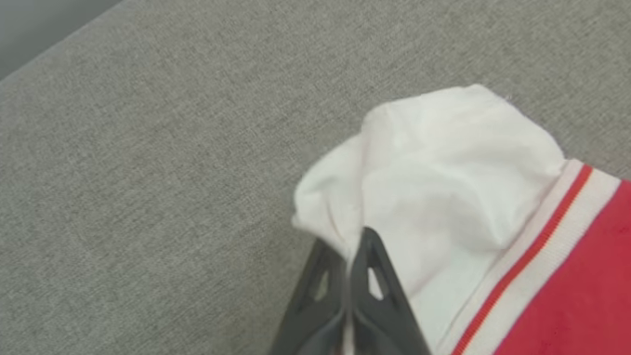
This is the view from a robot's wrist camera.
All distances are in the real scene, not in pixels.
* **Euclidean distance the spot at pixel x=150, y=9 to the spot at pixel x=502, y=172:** 0.18 m
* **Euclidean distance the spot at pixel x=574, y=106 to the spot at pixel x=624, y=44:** 0.04 m
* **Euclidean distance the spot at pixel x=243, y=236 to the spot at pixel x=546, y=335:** 0.12 m
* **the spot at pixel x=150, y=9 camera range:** 0.22 m
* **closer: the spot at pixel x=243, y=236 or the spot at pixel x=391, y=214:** The spot at pixel x=391, y=214
